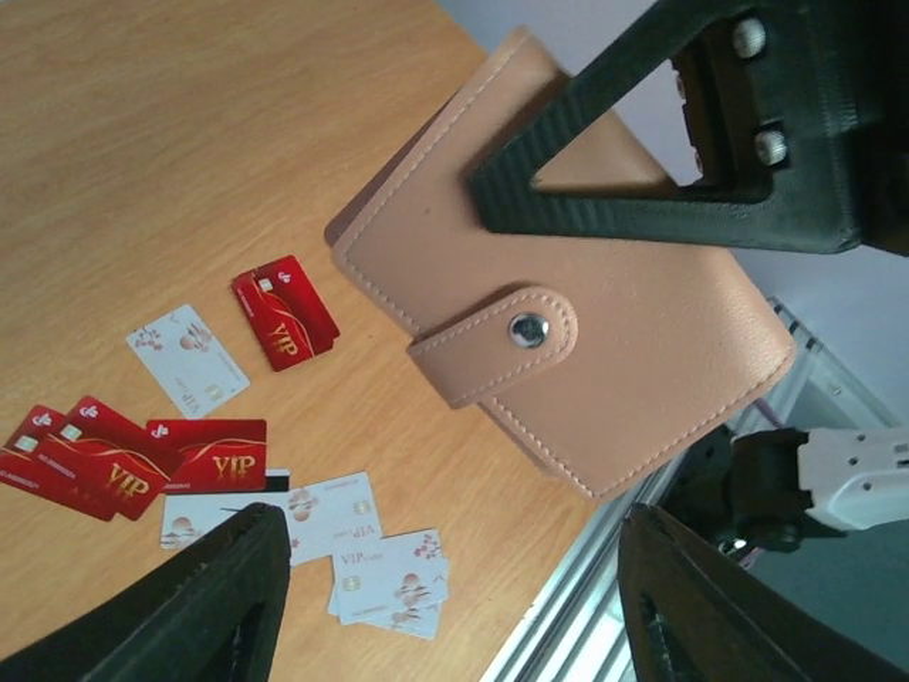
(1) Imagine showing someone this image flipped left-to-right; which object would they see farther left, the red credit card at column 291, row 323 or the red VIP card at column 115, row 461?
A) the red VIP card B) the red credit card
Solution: B)
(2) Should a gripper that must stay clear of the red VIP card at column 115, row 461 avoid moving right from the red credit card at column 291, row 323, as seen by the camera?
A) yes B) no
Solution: B)
